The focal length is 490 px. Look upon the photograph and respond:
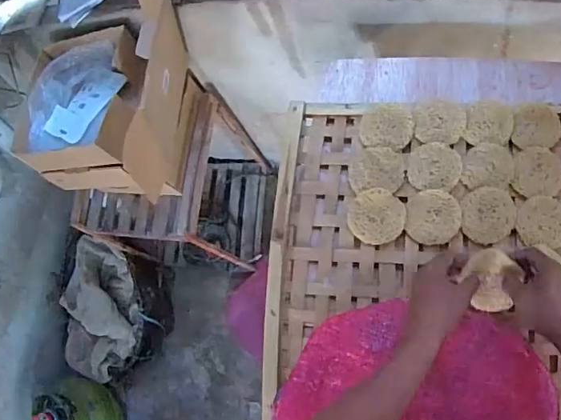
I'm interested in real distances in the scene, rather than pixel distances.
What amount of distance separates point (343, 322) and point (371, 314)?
0.125ft

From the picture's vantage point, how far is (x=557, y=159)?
2.004ft

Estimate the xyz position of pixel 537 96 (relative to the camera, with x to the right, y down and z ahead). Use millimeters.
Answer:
(387, -172, 659)

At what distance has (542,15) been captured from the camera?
27.38 inches

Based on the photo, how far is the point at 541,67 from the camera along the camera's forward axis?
0.679m

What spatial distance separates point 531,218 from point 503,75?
0.248 metres

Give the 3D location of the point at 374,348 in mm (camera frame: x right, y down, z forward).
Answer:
(108, 172, 587)

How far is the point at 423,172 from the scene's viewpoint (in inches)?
26.29

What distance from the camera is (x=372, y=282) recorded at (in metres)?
0.652

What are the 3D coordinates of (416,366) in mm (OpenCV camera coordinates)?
(130, 164, 476)

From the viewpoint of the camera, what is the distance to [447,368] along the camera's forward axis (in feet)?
1.852

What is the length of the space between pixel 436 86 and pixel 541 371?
1.488 ft

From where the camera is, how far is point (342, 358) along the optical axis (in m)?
0.601

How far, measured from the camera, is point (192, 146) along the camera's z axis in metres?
1.079

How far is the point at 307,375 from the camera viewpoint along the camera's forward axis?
618 millimetres

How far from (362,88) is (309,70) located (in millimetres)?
247
